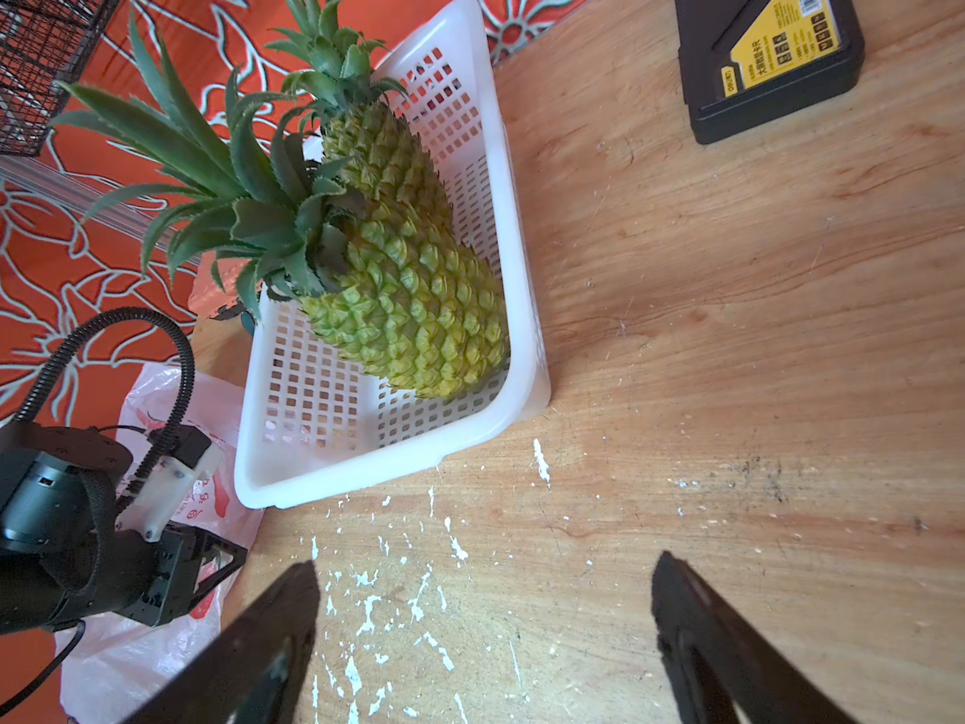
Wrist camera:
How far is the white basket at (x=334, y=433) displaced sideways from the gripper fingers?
14.3 cm left.
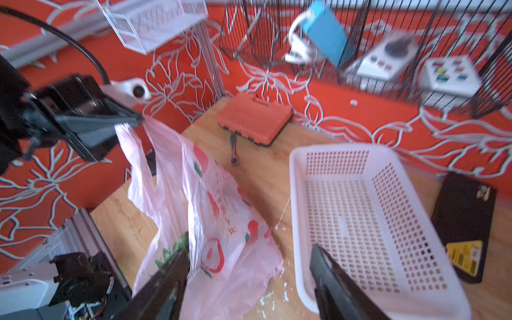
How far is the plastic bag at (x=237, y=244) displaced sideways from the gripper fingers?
2.4 cm left.
